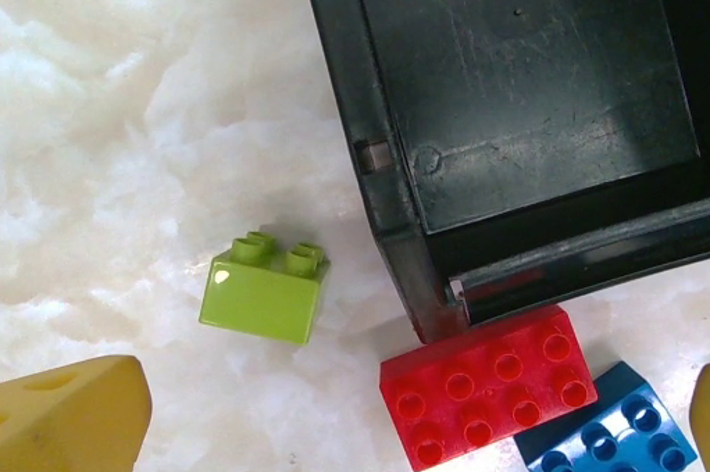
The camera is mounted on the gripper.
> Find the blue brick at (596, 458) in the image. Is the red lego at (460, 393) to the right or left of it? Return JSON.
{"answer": "left"}
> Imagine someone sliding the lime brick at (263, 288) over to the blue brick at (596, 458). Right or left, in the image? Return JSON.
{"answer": "right"}
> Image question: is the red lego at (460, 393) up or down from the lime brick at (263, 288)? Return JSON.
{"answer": "down"}
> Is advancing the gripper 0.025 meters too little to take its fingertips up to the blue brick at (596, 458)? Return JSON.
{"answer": true}
